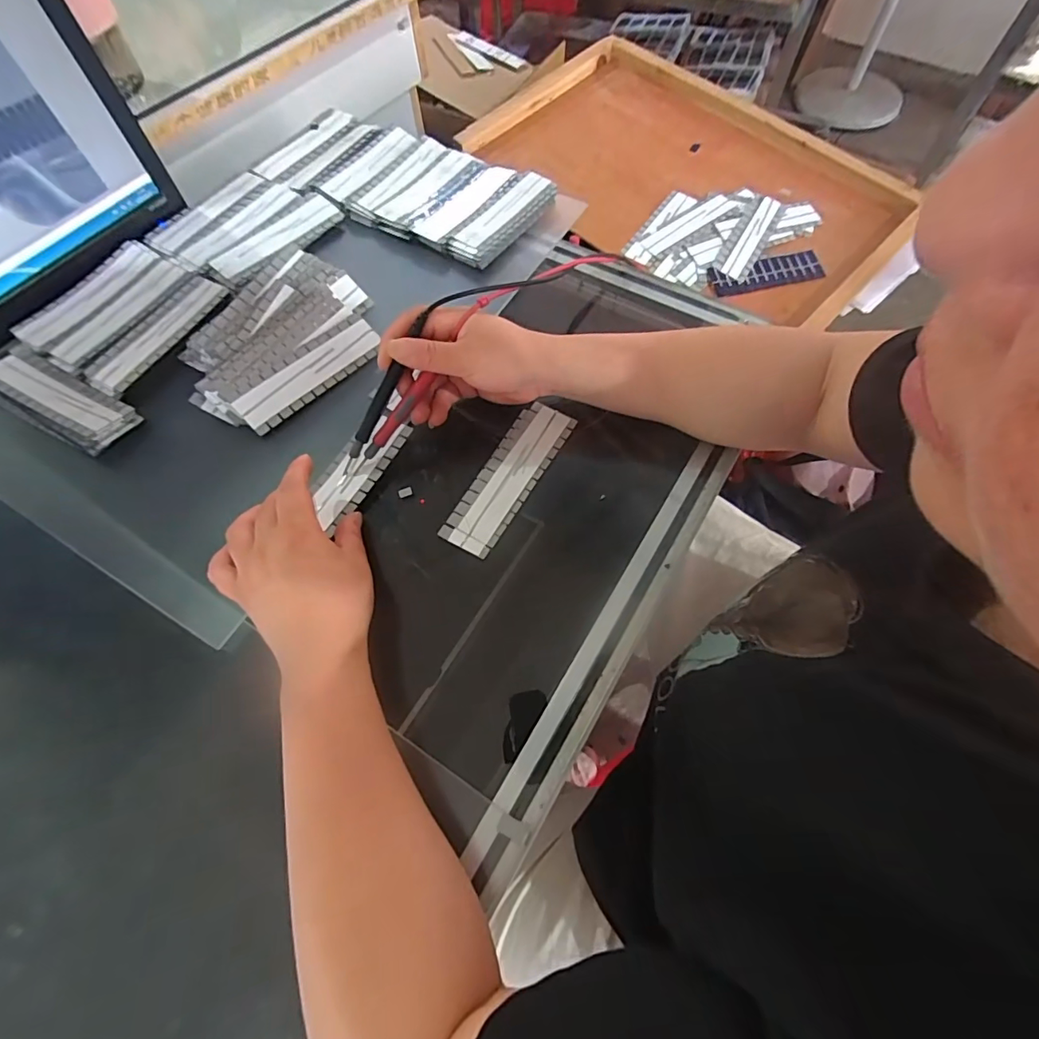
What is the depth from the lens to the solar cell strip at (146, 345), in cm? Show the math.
Edge pixels: (95, 389), (213, 282)
Actual size parallel to the image plane ≈ 13.3 cm
Apparent size = √((213 − 95)² + (389 − 282)²) = 159 px
Focal length ≈ 490 px
Depth = focal length × actual size / apparent size = 490 × 13.3 / 159 = 41.0 cm
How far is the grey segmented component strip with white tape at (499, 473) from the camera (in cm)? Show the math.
Edge pixels: (557, 410), (459, 548)
Actual size parallel to the image plane ≈ 12.7 cm
Apparent size = √((557 − 459)² + (548 − 410)²) = 169 px
Depth = focal length × actual size / apparent size = 490 × 12.7 / 169 = 36.8 cm
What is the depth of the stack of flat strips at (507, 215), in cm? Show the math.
Edge pixels: (460, 262), (548, 179)
Actual size parallel to the image plane ≈ 11.6 cm
Apparent size = √((548 − 460)² + (262 − 179)²) = 121 px
Depth = focal length × actual size / apparent size = 490 × 11.6 / 121 = 47.0 cm
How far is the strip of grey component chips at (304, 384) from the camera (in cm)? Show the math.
Edge pixels: (243, 421), (374, 331)
Actual size parallel to the image plane ≈ 12.6 cm
Apparent size = √((374 − 243)² + (421 − 331)²) = 159 px
Depth = focal length × actual size / apparent size = 490 × 12.6 / 159 = 38.8 cm
